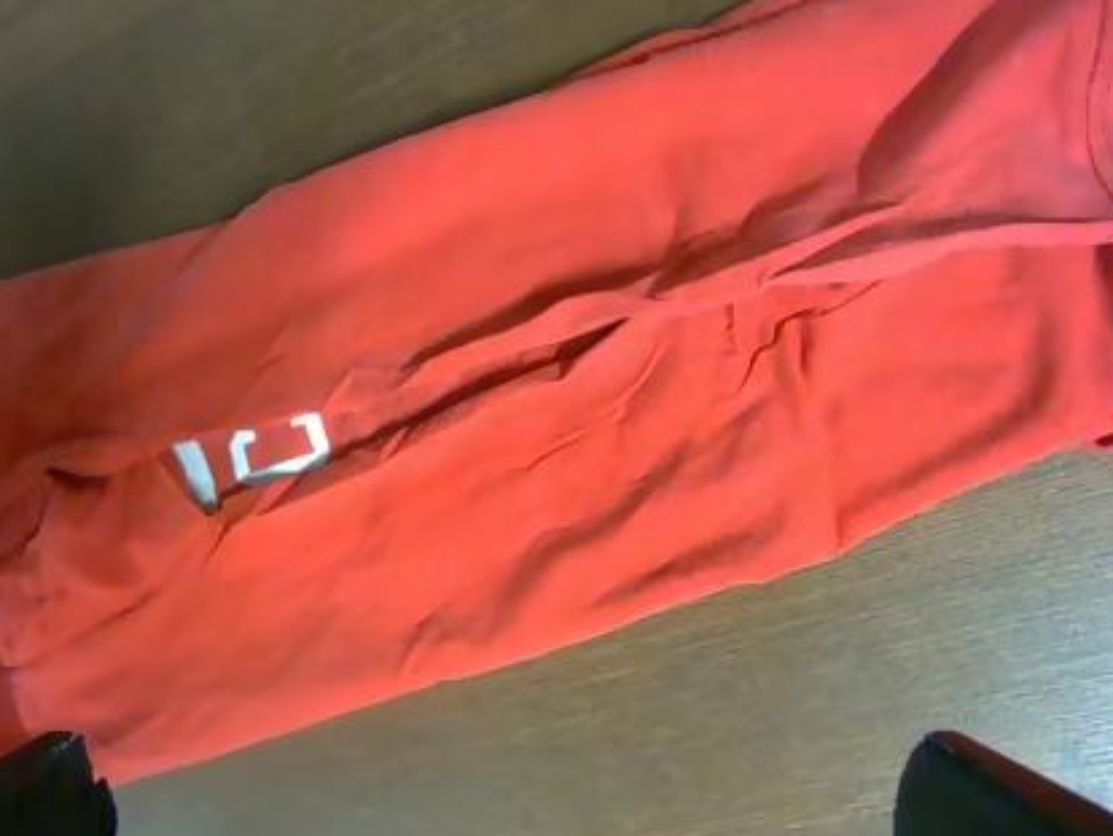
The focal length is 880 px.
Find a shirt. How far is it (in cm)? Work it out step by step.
Location: (506, 439)
Endpoints: (425, 132), (589, 636)
Apparent size = √((589 - 425)² + (636 - 132)²) = 530 px
True size ≈ 23.1 cm
Depth = focal length · true size / apparent size = 880 · 23.1 / 530 = 38.4 cm
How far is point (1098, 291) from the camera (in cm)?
31.4
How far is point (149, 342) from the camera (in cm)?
43.0
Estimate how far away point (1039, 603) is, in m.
0.323
